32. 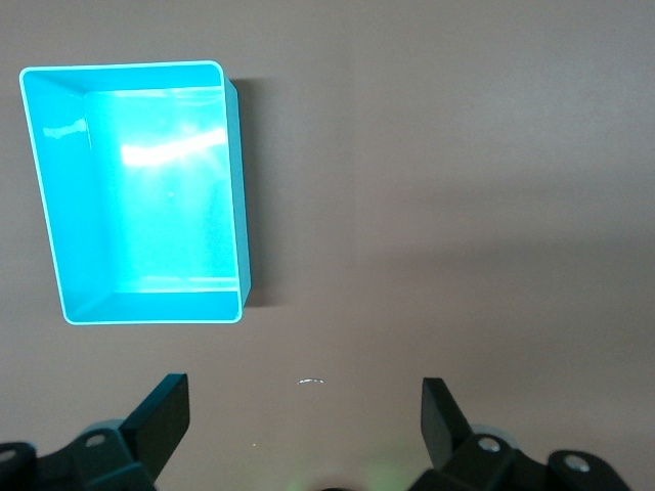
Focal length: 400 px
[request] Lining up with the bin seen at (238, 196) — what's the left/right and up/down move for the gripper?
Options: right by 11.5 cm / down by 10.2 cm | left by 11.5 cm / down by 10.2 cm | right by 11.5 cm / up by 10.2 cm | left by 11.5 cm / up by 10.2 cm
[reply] left by 11.5 cm / up by 10.2 cm
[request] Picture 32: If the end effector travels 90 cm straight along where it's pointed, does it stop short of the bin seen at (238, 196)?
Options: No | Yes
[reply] No
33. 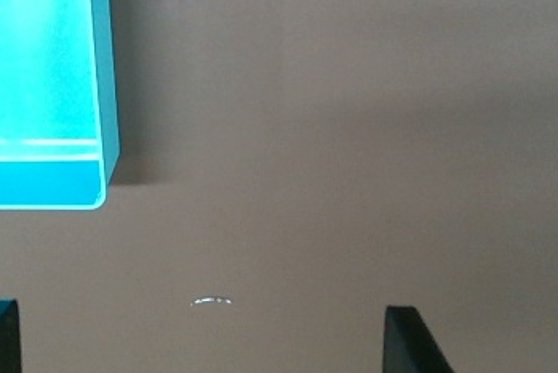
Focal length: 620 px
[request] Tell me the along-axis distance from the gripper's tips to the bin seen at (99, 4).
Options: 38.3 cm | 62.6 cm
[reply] 38.3 cm
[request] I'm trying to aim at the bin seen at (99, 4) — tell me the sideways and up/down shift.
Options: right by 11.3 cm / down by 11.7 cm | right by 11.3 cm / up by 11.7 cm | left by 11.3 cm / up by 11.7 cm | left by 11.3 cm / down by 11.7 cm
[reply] left by 11.3 cm / up by 11.7 cm
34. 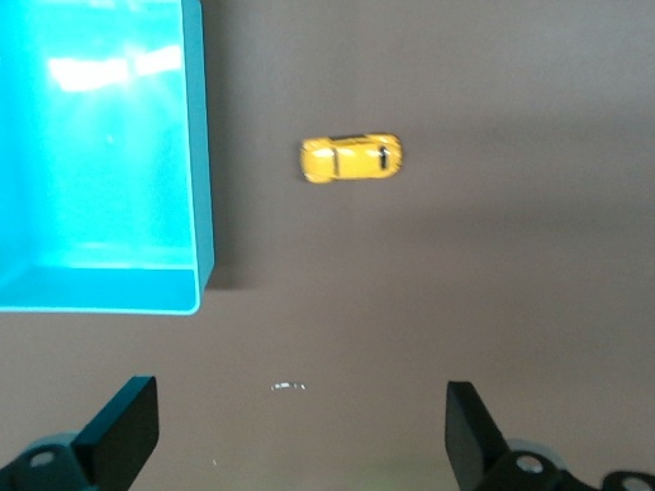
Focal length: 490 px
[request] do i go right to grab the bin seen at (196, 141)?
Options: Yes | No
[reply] No
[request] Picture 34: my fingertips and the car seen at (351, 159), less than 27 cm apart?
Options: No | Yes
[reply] No
